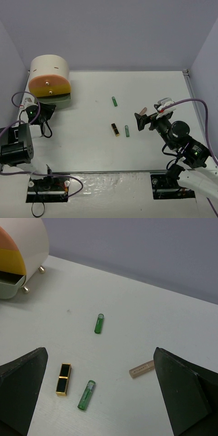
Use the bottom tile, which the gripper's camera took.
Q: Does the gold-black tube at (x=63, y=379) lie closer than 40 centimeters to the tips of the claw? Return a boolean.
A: true
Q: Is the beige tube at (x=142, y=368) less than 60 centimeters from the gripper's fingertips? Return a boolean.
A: true
